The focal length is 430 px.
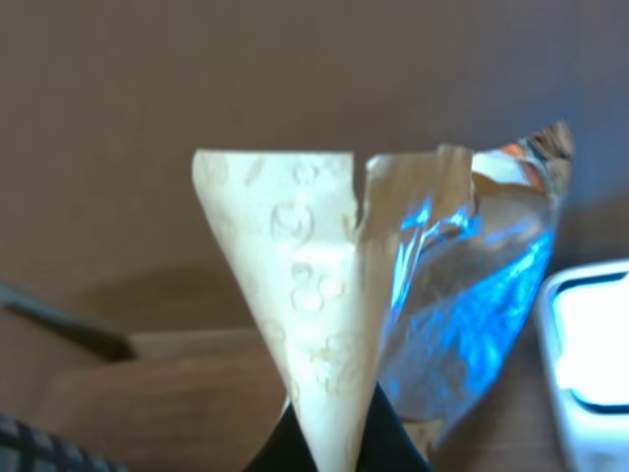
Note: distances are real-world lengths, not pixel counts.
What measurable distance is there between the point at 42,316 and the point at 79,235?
32.4 cm

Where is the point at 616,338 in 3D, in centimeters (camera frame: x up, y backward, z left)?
(-6.6, -25.9, -19.4)

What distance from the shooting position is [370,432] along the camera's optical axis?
64 mm

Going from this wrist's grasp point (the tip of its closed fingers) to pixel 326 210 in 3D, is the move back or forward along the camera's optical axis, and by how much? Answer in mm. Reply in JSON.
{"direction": "back", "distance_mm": 24}

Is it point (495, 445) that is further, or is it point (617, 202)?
point (495, 445)

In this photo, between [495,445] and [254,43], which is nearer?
[254,43]

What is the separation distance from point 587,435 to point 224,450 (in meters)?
0.35

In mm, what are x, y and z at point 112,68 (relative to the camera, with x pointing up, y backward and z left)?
(101, -263, 121)

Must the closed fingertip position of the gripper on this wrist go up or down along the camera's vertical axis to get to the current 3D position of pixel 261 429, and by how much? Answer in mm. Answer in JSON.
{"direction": "down", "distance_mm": 166}

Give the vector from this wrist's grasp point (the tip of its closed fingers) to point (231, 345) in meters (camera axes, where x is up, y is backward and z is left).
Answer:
(-0.101, -0.439, 0.107)

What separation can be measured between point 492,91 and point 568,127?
0.177 ft

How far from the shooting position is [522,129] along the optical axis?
0.25 metres

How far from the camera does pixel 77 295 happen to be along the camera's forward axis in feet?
1.91

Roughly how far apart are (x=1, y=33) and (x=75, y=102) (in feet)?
0.17

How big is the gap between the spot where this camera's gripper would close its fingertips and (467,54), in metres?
0.19

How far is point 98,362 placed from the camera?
0.73m

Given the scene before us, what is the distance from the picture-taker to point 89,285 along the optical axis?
548mm

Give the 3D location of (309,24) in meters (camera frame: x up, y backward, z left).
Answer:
(0.108, -0.218, 0.002)

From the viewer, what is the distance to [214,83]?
10.21 inches

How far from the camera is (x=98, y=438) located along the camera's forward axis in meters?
0.55

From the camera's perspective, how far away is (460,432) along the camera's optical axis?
34.6cm

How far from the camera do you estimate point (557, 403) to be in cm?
26.6

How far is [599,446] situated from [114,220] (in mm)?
424

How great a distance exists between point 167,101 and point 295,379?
250 millimetres

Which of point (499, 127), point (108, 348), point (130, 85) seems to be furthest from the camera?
point (108, 348)

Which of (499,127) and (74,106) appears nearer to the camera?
(499,127)

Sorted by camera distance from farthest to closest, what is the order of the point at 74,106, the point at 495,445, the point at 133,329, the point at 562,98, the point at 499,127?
the point at 133,329 → the point at 495,445 → the point at 74,106 → the point at 499,127 → the point at 562,98
